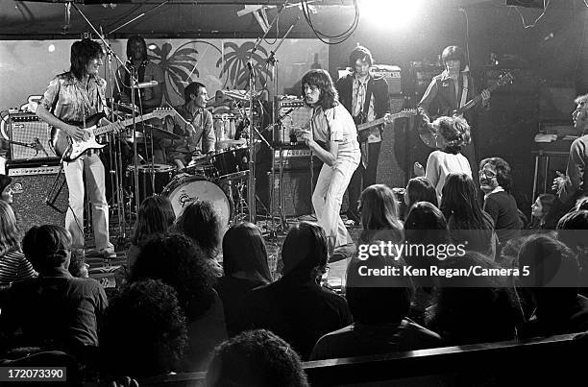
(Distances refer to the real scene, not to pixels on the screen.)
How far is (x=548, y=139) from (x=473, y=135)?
916 millimetres

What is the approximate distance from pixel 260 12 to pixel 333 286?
469 cm

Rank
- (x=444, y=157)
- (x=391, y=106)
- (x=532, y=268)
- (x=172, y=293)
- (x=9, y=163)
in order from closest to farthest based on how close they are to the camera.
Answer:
(x=172, y=293) → (x=532, y=268) → (x=444, y=157) → (x=9, y=163) → (x=391, y=106)

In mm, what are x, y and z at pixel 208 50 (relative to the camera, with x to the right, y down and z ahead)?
(-1126, -1874, 9938)

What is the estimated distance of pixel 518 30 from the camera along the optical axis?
10.3m

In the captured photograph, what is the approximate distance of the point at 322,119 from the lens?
7066 millimetres

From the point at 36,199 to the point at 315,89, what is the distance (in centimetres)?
304

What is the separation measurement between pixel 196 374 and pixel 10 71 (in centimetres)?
824

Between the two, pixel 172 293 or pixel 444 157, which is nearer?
pixel 172 293

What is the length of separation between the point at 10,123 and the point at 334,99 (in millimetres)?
3638

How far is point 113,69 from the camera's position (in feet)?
31.4

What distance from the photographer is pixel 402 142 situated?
9742 mm

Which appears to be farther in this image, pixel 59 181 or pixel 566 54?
pixel 566 54

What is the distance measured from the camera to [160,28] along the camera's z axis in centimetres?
959

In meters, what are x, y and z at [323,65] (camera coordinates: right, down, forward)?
(0.40, -1.75, 10.38)

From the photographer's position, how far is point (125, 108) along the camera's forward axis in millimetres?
7840

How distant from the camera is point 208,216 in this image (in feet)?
13.9

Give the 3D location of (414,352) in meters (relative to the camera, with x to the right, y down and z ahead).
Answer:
(0.34, 0.45, 2.14)

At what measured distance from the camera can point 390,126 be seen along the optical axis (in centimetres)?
963

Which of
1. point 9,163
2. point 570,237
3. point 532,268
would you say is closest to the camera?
point 532,268

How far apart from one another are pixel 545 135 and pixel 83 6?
599 cm

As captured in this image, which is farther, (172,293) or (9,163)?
(9,163)

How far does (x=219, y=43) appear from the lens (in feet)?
32.7
